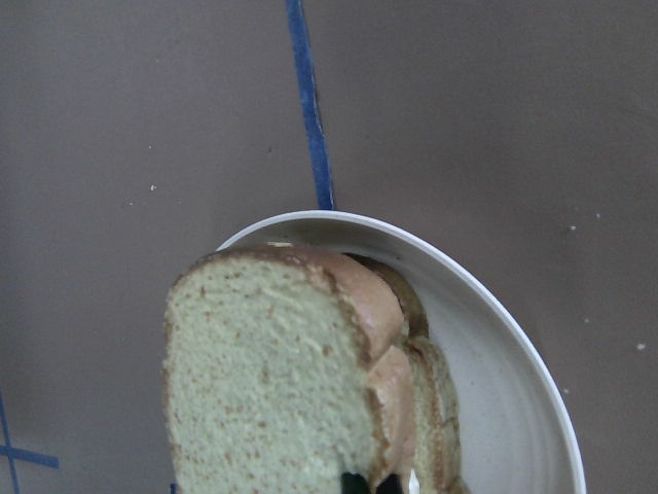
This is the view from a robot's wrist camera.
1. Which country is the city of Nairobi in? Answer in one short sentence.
Nairobi is in Kenya.
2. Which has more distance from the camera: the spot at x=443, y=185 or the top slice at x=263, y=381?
The spot at x=443, y=185
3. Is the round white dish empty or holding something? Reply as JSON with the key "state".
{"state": "holding something"}
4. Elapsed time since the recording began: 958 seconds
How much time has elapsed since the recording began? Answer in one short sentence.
958 seconds have elapsed since the recording began.
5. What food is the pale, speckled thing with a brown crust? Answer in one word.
Bread
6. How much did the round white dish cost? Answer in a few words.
Can't tell from the photo.
